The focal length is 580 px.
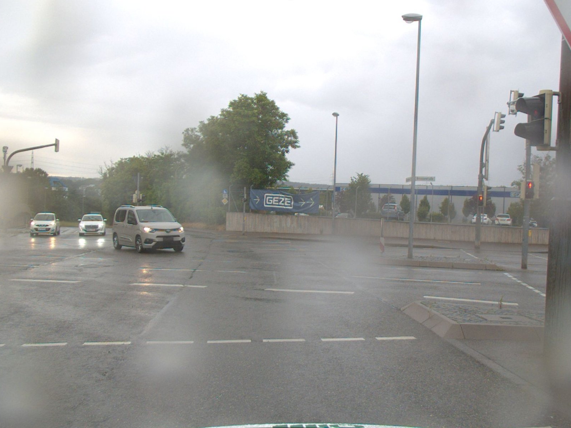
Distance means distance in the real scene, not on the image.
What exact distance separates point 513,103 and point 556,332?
2.50 metres

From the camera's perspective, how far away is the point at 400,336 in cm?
728

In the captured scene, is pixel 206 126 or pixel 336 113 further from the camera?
pixel 206 126

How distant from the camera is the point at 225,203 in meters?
47.6

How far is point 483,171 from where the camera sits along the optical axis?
31.4 meters

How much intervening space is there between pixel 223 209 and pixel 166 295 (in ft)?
129

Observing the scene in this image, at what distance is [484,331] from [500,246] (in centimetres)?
2603

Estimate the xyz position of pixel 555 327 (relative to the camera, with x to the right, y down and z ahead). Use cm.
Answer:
(298, 119, 635)

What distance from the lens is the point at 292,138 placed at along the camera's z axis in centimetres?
5140

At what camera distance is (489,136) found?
31.0 m

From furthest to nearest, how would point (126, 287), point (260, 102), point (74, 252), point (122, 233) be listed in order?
point (260, 102)
point (122, 233)
point (74, 252)
point (126, 287)

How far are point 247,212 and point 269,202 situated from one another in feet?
7.65

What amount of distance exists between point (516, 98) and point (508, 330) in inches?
112

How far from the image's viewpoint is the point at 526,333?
293 inches

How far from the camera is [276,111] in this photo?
1935 inches

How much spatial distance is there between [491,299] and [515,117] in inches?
207

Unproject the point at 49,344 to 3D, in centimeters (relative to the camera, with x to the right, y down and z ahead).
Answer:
(-273, 144, 669)

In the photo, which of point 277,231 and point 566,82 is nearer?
point 566,82

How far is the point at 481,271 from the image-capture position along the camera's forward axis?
1702 cm

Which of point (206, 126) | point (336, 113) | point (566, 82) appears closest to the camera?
point (566, 82)

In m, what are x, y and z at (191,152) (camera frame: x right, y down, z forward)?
(-10.70, -6.67, 65.75)

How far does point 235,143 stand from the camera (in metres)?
49.8

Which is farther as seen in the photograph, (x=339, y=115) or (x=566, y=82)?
(x=339, y=115)
